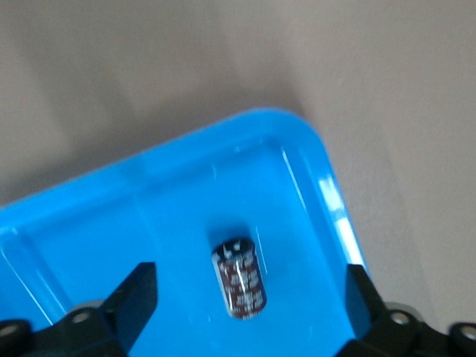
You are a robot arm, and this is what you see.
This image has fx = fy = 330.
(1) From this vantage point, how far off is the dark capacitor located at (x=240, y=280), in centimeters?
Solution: 20.8 cm
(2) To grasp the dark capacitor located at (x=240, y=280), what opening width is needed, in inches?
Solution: 1.1 in
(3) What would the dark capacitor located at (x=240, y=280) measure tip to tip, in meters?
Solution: 0.053 m
